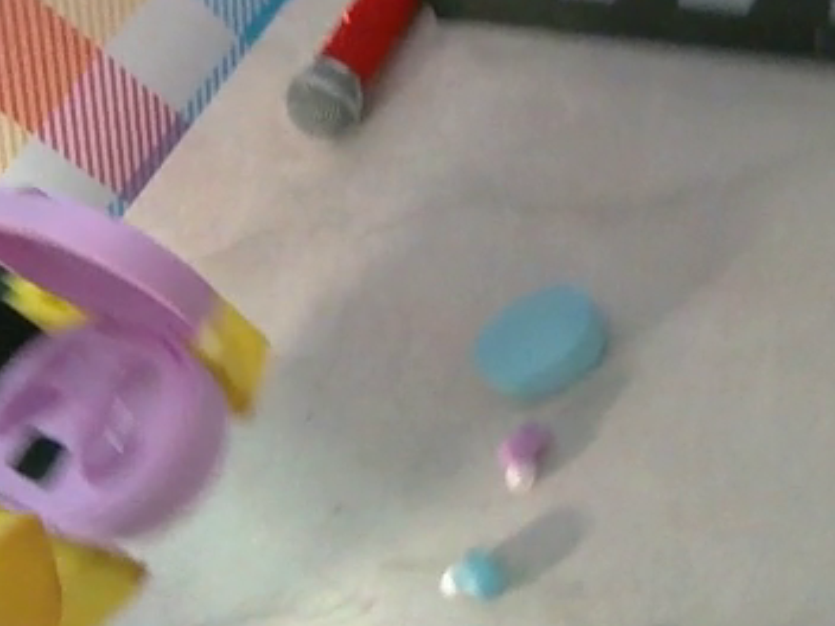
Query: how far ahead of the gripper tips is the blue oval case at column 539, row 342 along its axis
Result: About 272 mm, forward only.
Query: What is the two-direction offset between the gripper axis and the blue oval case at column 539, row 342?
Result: The sideways and vertical offset from the gripper's axis to the blue oval case at column 539, row 342 is 35 mm to the right and 160 mm down.
